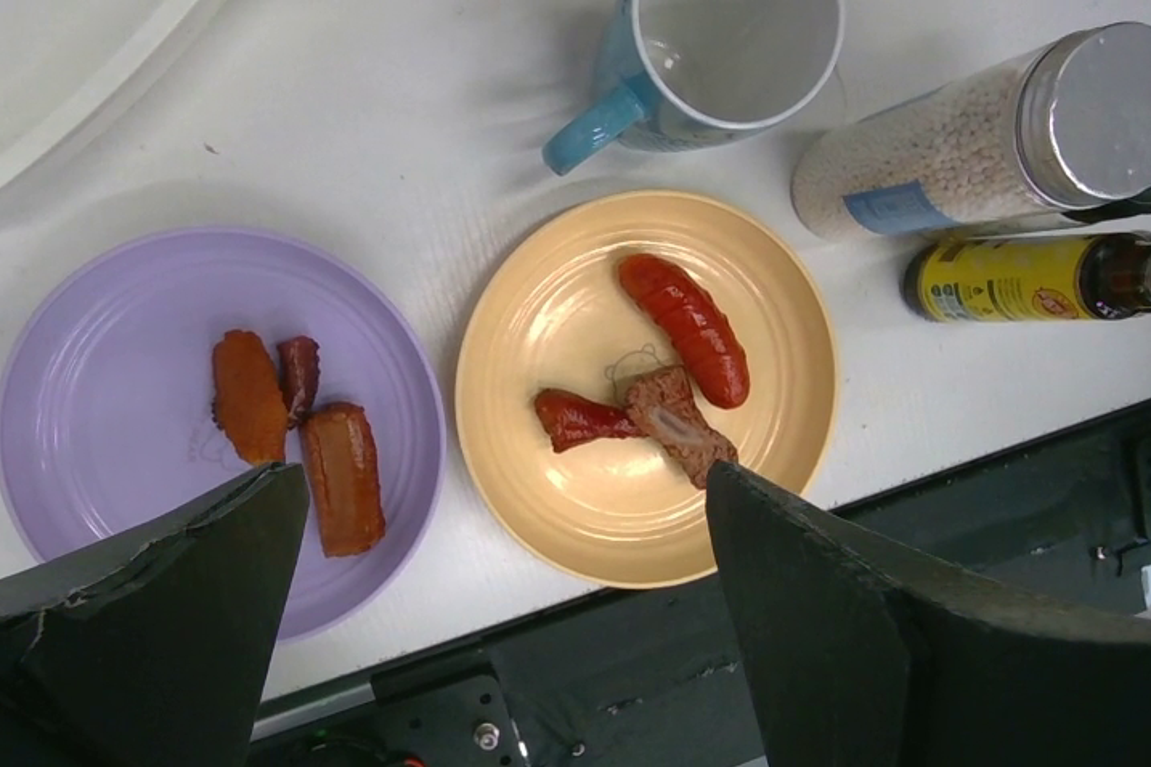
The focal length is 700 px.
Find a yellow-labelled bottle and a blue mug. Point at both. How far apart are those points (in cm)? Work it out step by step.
Yellow-labelled bottle: pixel (1015, 278), depth ≈ 31.7 cm
Blue mug: pixel (719, 66), depth ≈ 32.0 cm
Gap in the image plane ≈ 16.7 cm
Depth gap = 32.0 - 31.7 = 0.3 cm
Straight-line distance = sqrt(gap in the image plane^2 + depth gap^2) = sqrt(16.7^2 + 0.3^2) = 16.7 cm
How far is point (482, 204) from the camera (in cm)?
34.7
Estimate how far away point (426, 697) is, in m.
0.374
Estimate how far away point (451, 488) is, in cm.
36.4
